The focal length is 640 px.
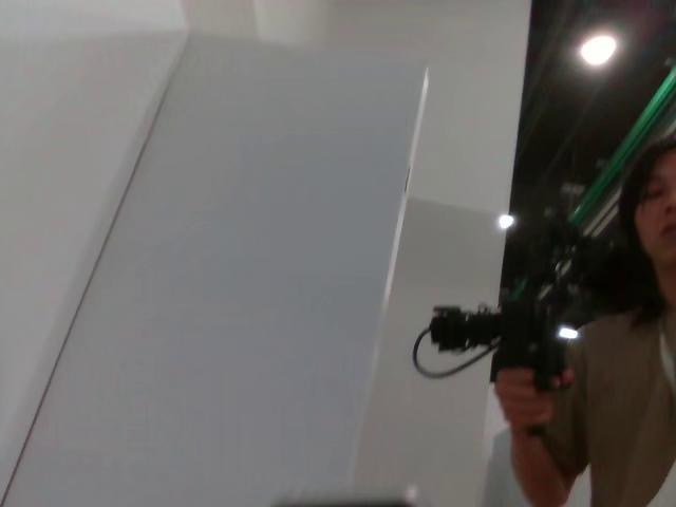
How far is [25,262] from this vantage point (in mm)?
714

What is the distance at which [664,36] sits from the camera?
10.309 feet

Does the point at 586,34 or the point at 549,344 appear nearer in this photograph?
the point at 549,344

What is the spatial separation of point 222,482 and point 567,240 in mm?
744

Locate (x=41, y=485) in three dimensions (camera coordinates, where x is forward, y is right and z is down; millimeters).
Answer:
(766, -341, 270)

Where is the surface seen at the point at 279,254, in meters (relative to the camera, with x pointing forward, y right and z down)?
(0.874, -0.070, -0.003)

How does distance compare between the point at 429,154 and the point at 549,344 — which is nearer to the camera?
the point at 549,344

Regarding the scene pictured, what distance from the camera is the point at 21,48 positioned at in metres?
0.637

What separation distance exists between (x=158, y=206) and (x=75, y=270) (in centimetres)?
14.8

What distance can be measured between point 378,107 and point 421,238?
1.172m

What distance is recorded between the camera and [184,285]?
0.862 metres

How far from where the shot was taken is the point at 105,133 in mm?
835

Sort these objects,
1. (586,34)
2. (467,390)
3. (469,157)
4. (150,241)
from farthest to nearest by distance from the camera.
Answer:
(586,34) → (469,157) → (467,390) → (150,241)

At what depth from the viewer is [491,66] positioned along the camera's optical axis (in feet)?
7.658

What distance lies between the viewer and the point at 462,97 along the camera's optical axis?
2.284m

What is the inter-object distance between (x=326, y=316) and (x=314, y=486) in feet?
0.680

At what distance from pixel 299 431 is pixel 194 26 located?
2.270ft

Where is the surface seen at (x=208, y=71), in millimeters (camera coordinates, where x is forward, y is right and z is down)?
(1009, -191, -289)

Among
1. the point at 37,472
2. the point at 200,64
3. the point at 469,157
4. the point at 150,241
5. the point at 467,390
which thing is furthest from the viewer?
the point at 469,157

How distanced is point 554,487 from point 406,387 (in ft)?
3.122

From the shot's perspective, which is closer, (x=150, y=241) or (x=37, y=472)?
(x=37, y=472)

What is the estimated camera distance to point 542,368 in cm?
81.3

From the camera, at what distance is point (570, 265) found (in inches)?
45.57
